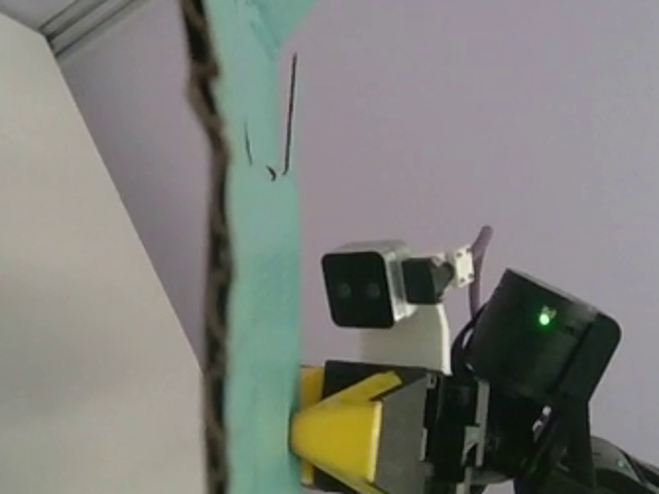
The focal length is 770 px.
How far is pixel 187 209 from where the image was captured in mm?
861

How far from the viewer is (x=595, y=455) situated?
417mm

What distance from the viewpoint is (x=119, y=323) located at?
0.69 metres

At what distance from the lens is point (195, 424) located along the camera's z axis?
2.444 ft

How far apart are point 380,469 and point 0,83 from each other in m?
0.57

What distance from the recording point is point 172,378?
29.26 inches

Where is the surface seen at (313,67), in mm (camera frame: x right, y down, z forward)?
(-19, -184, 827)

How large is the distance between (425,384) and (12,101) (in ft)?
1.75

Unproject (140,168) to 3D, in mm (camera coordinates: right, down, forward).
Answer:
(-216, -90, 872)

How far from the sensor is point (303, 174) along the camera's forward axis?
2.731 ft

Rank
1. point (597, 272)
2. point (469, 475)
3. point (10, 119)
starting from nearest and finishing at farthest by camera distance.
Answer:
point (469, 475), point (10, 119), point (597, 272)

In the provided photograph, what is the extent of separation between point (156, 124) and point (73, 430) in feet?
1.42

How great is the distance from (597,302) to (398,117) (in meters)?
0.27

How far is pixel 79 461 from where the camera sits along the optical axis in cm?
51.8

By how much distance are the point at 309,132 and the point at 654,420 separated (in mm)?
440

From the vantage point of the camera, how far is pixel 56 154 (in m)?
0.74

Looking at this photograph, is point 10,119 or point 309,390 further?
point 10,119

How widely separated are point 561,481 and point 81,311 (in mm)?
407

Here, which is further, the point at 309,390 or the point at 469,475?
the point at 469,475

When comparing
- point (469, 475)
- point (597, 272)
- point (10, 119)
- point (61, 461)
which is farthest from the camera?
point (597, 272)

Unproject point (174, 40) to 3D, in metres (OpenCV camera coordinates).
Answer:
(-0.174, -0.229, 0.865)

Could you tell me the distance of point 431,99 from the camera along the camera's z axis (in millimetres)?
810

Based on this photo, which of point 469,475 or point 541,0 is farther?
point 541,0
